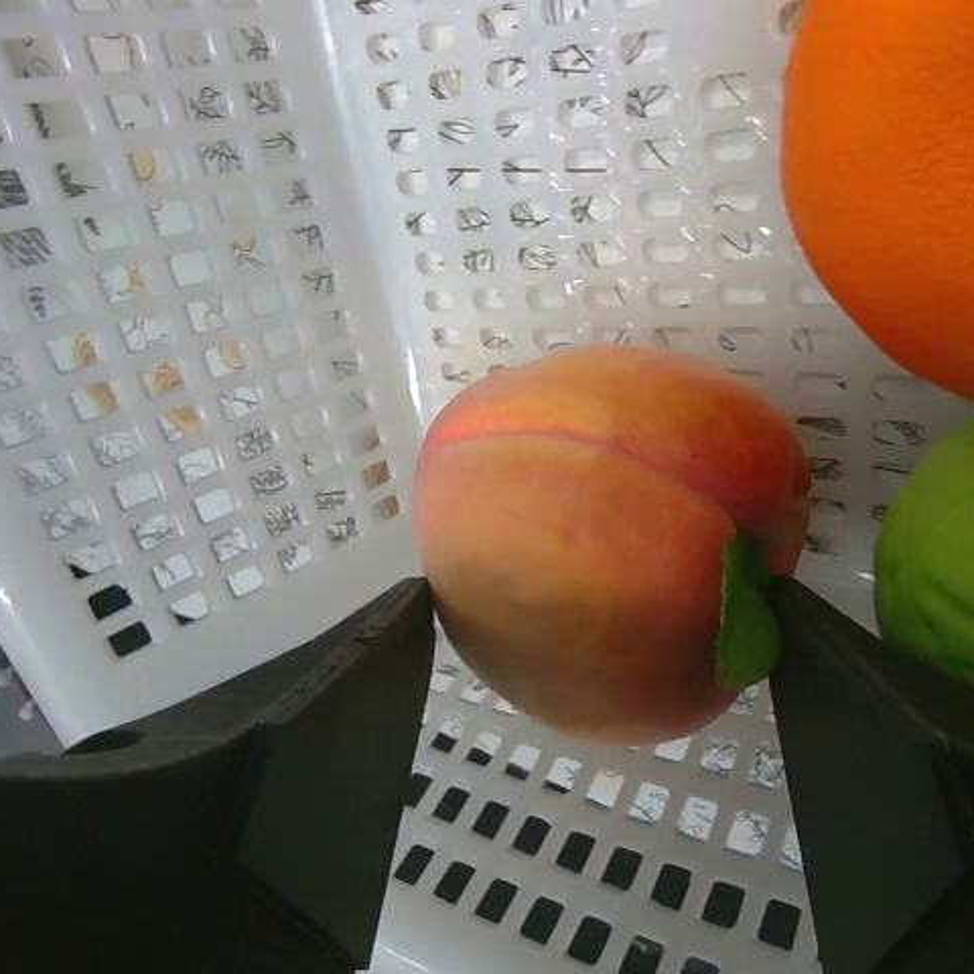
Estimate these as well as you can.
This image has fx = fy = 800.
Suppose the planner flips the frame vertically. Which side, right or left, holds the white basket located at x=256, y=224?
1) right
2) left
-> 2) left
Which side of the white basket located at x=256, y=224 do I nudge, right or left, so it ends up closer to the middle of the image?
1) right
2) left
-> 2) left
